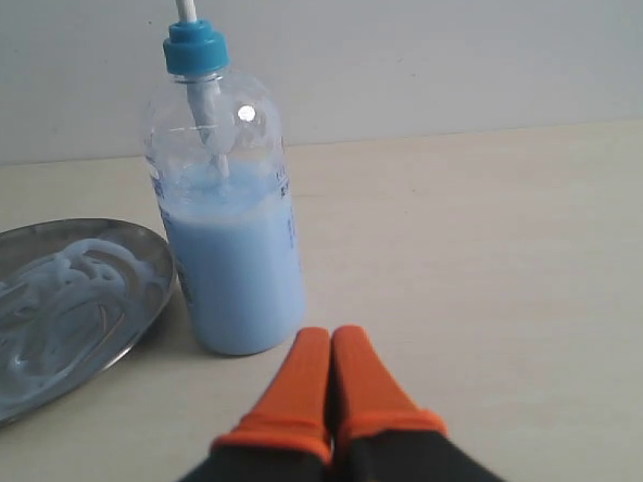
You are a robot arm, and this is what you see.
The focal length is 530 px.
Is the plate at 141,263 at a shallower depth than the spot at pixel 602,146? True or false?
true
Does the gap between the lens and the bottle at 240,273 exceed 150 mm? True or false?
true
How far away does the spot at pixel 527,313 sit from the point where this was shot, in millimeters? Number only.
393
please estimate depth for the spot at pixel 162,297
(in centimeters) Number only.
43.3
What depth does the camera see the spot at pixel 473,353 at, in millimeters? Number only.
367
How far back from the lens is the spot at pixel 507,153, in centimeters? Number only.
60.8
